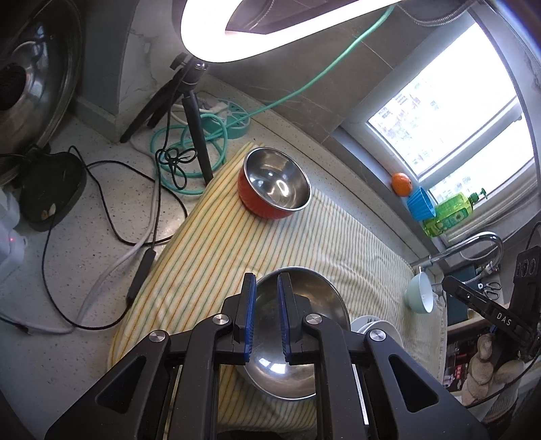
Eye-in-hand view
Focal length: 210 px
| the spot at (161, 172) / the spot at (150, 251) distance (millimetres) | 131 |
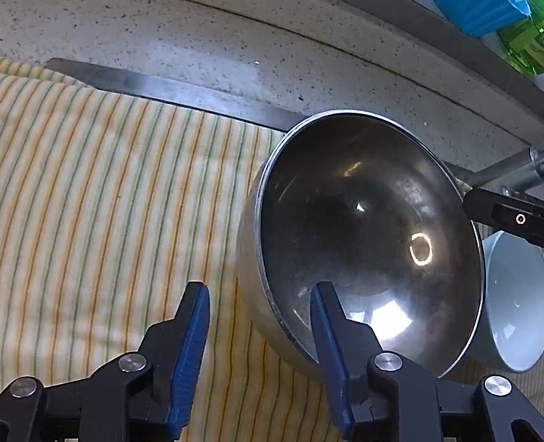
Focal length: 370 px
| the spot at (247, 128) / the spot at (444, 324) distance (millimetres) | 172 |
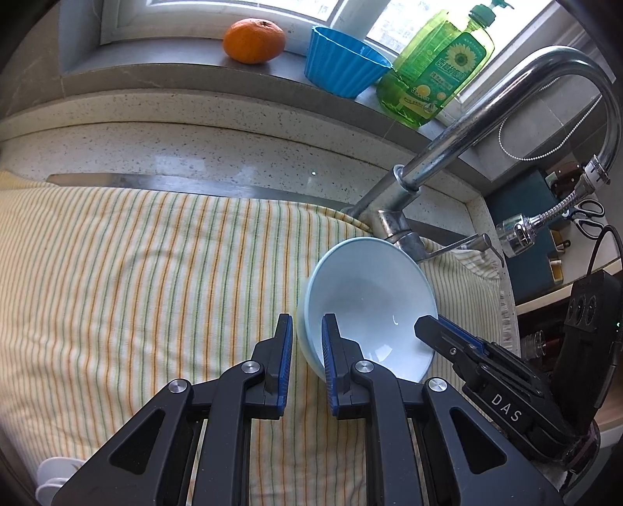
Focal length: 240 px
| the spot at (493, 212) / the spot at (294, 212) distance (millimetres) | 481 |
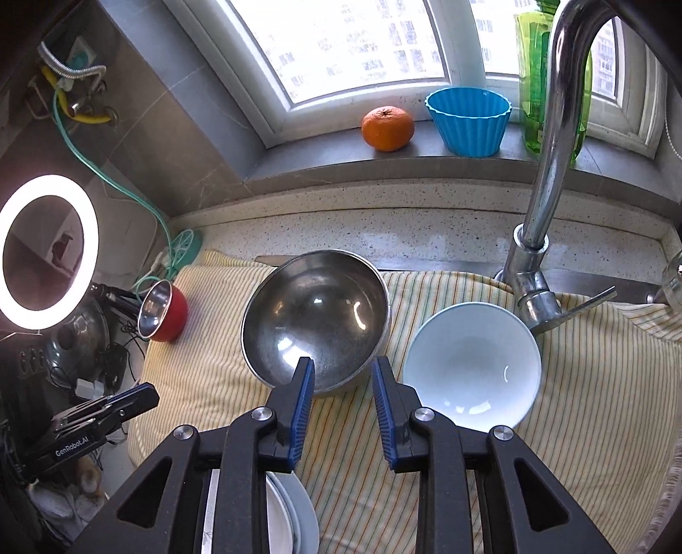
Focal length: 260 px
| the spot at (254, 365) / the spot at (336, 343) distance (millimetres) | 79 |
